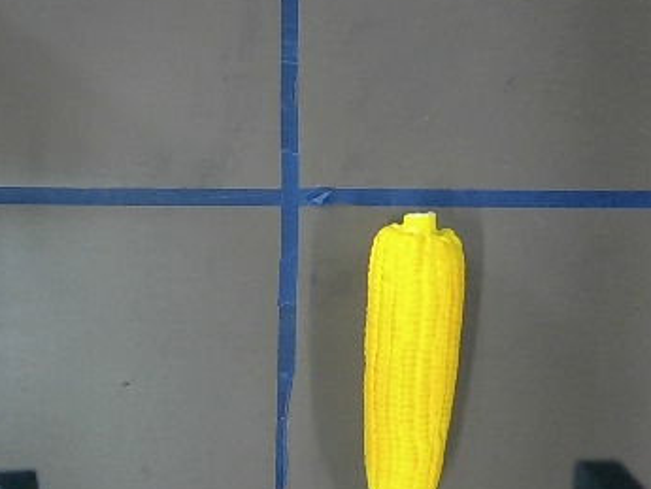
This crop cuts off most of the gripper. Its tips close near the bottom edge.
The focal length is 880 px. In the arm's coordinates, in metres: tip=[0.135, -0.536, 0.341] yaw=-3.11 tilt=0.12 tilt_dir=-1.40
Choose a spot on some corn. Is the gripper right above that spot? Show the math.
Corn: at (417, 267)
Going straight down, the gripper lands at: (273, 278)
Offset right in the picture: about 0.074 m
Offset up in the picture: about 0.010 m
Picture right, in the arm's axes = (cos(yaw), sin(yaw)) = (cos(-3.11), sin(-3.11)) = (-1.000, -0.032)
Picture up, in the arm's axes = (-sin(yaw), cos(yaw)) = (0.032, -1.000)
Move = offset right * picture right + offset up * picture up = 0.074 * (-1.000, -0.032) + 0.010 * (0.032, -1.000) = (-0.074, -0.012) m
New position = tip + move = (0.135, -0.536) + (-0.074, -0.012) = (0.061, -0.548) m
Distance to move = sqrt((-0.074)^2 + (-0.012)^2) = 0.075 m
Lined up (within 0.02 m)? 0.075 >= 0.02, so no
